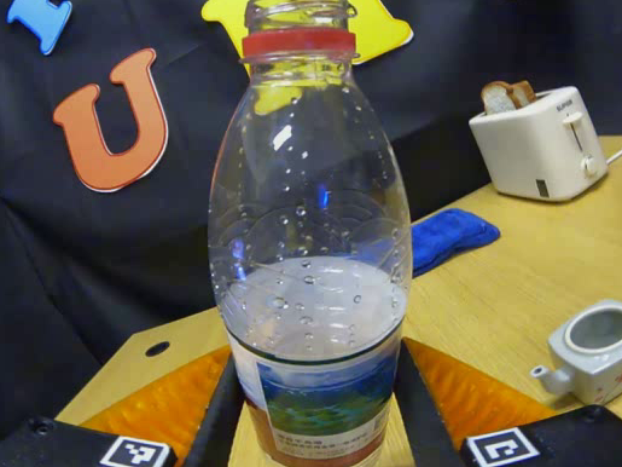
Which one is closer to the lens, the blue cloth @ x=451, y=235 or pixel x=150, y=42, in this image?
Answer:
The blue cloth @ x=451, y=235
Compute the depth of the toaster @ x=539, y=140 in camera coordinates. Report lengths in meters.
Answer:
~0.440 m
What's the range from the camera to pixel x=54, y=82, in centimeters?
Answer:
~69.2 cm
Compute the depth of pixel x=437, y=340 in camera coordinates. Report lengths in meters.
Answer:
~0.360 m
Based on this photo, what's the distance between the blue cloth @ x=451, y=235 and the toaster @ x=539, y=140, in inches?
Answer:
~7.6 in
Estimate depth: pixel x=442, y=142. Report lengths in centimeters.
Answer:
~65.1 cm
